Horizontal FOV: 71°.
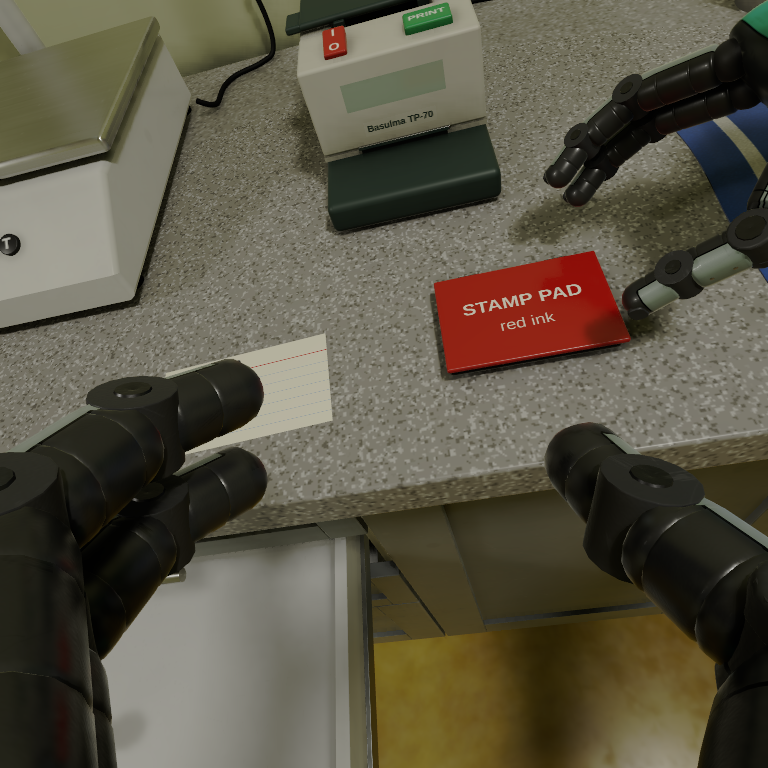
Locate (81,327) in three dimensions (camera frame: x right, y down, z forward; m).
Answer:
(-0.261, -0.049, 0.460)

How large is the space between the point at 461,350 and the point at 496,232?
12.8cm

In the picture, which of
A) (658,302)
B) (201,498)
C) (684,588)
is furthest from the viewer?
(658,302)

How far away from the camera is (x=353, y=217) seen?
434 mm

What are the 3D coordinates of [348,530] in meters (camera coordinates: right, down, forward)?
(-0.032, 0.133, 0.483)

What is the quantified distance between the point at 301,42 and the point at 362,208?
14.5 centimetres

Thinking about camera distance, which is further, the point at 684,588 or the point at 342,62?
the point at 342,62

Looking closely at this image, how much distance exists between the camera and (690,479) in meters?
0.101

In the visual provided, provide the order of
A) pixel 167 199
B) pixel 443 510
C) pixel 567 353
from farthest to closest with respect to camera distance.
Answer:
pixel 167 199 → pixel 443 510 → pixel 567 353

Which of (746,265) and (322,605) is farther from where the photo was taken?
(322,605)

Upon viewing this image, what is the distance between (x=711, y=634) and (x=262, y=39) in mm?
801

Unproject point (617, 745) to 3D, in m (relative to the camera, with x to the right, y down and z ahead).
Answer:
(0.412, 0.637, 0.939)

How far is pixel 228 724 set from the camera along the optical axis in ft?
1.744

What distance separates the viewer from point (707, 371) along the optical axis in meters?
0.310

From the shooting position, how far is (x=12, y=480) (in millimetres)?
71

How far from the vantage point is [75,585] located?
2.44 inches

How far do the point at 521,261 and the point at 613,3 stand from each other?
1.264 ft

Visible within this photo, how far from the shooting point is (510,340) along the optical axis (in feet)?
1.092

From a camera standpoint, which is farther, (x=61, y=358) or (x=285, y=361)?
(x=61, y=358)

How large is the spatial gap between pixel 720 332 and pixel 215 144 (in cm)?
52.2

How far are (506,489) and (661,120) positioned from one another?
233 mm

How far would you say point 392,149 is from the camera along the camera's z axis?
452 millimetres

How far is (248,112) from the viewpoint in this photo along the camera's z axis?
0.608m
